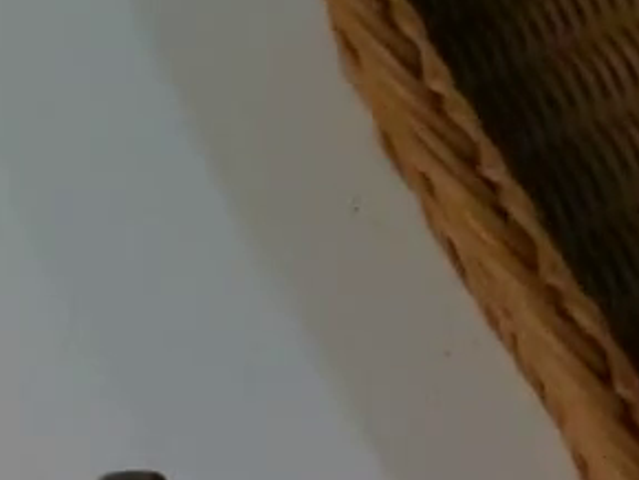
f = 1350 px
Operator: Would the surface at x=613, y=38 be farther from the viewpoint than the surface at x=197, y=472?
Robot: yes
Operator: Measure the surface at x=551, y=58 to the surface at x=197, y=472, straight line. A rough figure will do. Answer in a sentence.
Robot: The direct distance between the surface at x=551, y=58 and the surface at x=197, y=472 works out to 150 millimeters.
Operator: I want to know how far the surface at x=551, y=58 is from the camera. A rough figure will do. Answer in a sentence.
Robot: The surface at x=551, y=58 lies at roughly 370 millimeters from the camera.
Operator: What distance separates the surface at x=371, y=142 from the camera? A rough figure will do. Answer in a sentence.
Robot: The z-distance from the camera to the surface at x=371, y=142 is 356 millimeters.
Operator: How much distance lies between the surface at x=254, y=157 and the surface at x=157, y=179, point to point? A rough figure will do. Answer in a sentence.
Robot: Between the surface at x=254, y=157 and the surface at x=157, y=179, the distance is 27 millimeters.
